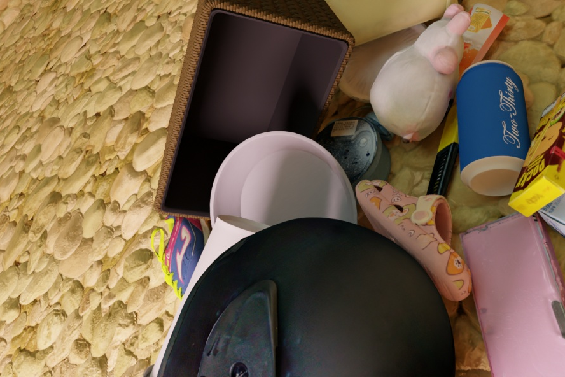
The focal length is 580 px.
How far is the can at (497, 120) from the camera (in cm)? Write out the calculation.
Edge pixels: (488, 60), (497, 196)
Actual span across the line of sight ≈ 15.7 cm
Apparent span = √((497 − 488)² + (196 − 60)²) = 136 px
Depth = focal length × actual span / apparent span = 580 × 15.7 / 136 = 67.0 cm
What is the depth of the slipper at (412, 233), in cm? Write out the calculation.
Edge pixels: (359, 182), (471, 291)
Actual span across the line of sight ≈ 17.2 cm
Apparent span = √((471 − 359)² + (291 − 182)²) = 156 px
Depth = focal length × actual span / apparent span = 580 × 17.2 / 156 = 63.9 cm
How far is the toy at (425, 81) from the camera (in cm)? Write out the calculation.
Edge pixels: (456, 3), (392, 133)
Actual span across the line of sight ≈ 18.2 cm
Apparent span = √((456 − 392)² + (133 − 3)²) = 145 px
Depth = focal length × actual span / apparent span = 580 × 18.2 / 145 = 72.8 cm
